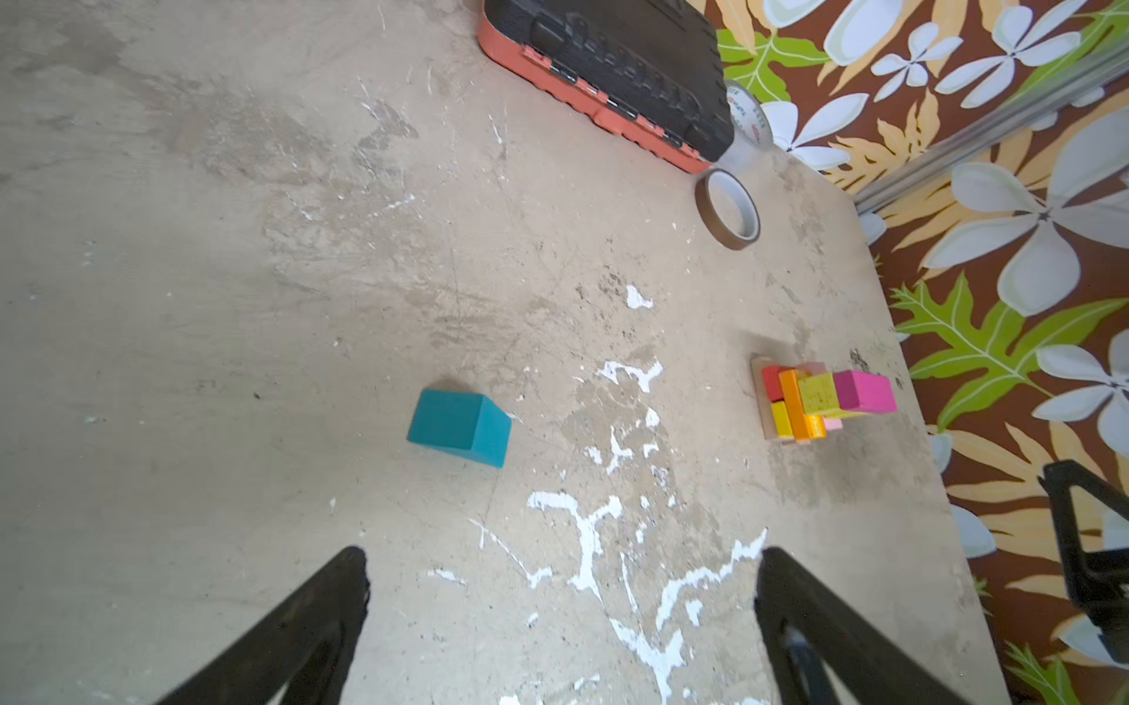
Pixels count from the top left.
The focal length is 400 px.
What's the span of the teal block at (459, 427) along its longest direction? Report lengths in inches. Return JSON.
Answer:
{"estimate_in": 2.2}
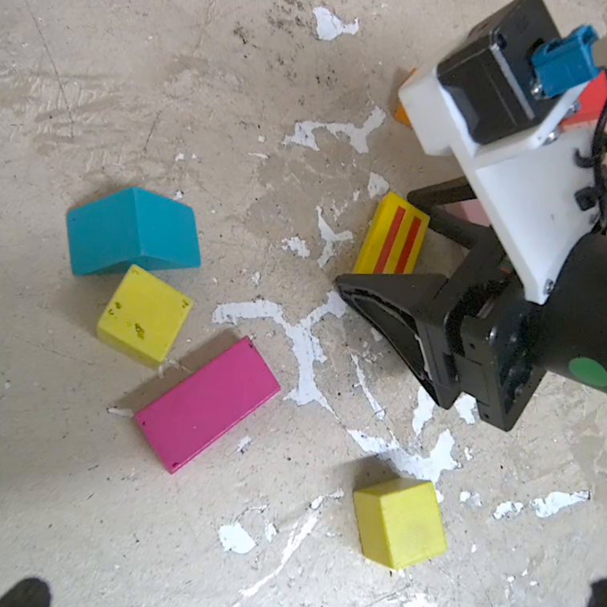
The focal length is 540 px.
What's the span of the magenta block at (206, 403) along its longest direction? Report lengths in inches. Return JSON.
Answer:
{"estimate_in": 2.4}
